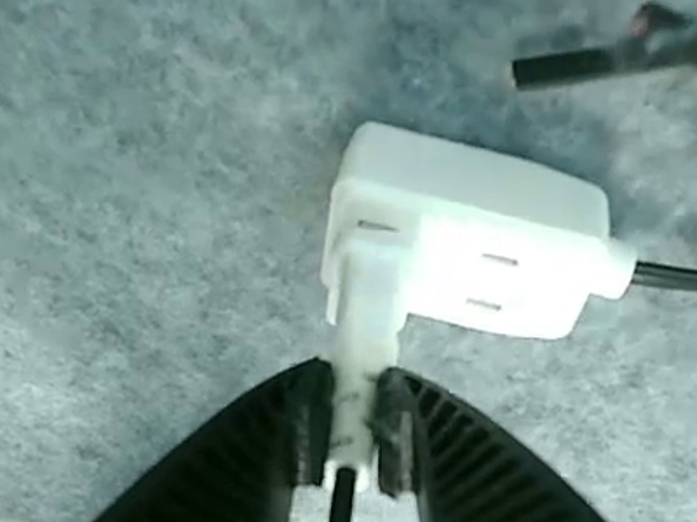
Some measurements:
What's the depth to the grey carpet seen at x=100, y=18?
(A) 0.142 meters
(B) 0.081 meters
A
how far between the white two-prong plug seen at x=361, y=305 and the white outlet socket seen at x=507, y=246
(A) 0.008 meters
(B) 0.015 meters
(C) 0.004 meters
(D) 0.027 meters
D
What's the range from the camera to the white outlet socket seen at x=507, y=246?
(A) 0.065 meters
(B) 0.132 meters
B
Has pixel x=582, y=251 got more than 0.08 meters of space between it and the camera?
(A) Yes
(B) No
A
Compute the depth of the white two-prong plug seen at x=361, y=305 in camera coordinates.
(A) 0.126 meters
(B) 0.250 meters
A
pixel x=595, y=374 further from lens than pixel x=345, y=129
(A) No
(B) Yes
B
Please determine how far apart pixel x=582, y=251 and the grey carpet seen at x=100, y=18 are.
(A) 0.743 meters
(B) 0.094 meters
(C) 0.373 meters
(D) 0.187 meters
B
